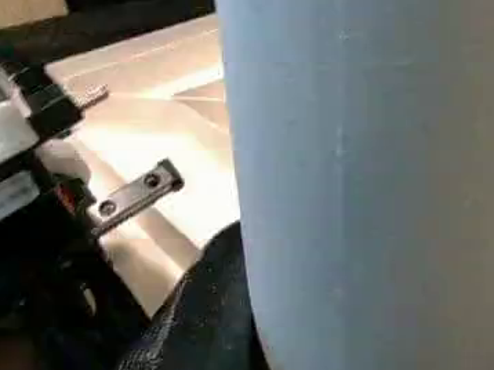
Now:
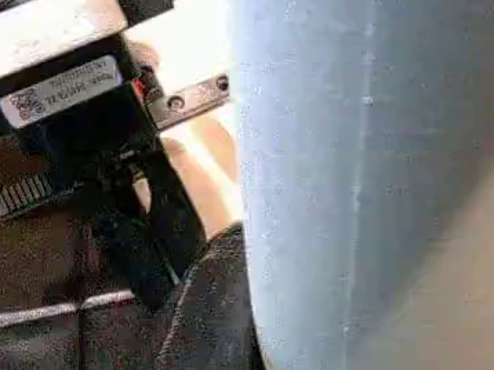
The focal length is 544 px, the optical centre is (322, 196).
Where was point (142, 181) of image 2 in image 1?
[85, 292]
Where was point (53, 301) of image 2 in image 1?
out of view
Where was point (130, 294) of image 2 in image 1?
out of view
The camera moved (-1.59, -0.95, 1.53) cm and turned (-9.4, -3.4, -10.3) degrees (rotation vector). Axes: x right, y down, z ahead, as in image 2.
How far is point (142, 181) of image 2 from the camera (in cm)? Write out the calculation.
Match in image 1: (85, 292)
Lens distortion: small
Corrected for the turn = (85, 292) rotated by (9.4, 3.4, 10.3) degrees = (119, 162)
Disparity in x = 119 − 142 = -23 px
Pixels from centre = 119 − 322 = -203 px
Depth = (focal length × move right − pixels from centre × move ahead) ÷ disparity = (544 × (-1.59) − (-203) × 1.53) ÷ (-23) = (-864.96 − (-310.59)) ÷ (-23) = -554.37 ÷ (-23) = 24.1 cm
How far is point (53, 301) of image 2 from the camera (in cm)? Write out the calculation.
Match in image 1: out of view, so can't triangulate
Estimated depth ≈ 26.5 cm
